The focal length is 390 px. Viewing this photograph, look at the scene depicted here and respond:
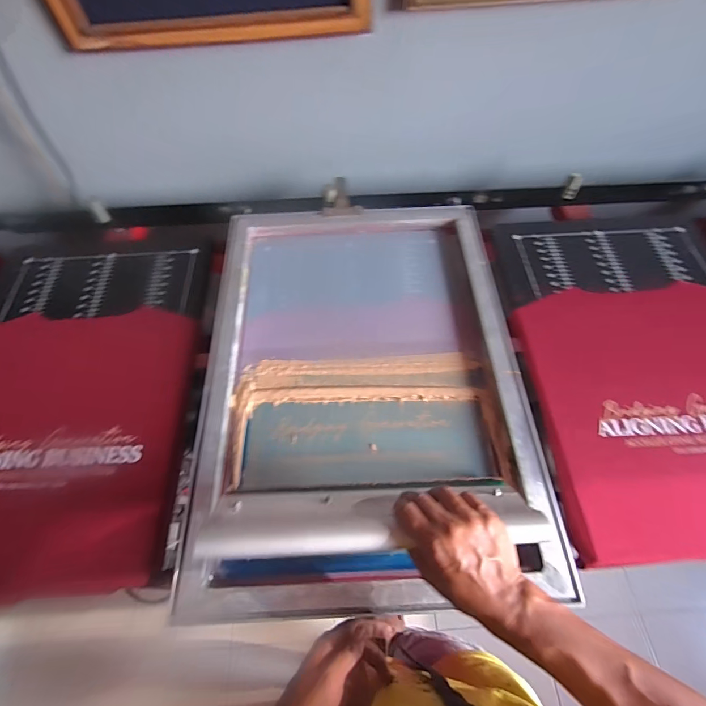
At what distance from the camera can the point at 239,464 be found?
547mm

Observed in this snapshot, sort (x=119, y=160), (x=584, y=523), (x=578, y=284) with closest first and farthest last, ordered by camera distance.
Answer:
(x=584, y=523) → (x=578, y=284) → (x=119, y=160)

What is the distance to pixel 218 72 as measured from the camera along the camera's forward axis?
0.780 metres

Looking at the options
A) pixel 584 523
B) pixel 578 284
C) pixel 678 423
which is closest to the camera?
pixel 584 523

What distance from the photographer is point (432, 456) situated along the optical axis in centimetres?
53.9

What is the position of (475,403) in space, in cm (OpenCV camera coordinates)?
(18.2, 7.6, 58.3)

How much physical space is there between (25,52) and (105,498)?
67.3cm

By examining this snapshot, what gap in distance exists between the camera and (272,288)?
703 mm

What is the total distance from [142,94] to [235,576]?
0.840 metres

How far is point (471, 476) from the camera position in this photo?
0.515 metres

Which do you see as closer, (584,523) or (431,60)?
(584,523)

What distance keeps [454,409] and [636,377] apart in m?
0.284

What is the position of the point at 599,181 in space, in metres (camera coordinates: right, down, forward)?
(0.526, -0.367, 0.838)

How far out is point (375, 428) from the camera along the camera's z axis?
1.868 ft

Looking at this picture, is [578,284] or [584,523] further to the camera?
[578,284]

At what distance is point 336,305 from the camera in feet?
2.280

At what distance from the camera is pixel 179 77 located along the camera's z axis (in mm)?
754

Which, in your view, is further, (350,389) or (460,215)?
(460,215)

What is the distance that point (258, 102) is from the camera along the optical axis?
0.849 metres

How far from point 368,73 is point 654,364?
79.2 centimetres

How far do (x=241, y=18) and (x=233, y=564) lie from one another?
77.9 cm

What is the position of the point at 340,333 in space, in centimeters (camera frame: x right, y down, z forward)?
(-2.1, -3.4, 67.6)

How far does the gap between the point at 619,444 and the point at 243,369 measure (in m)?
0.565
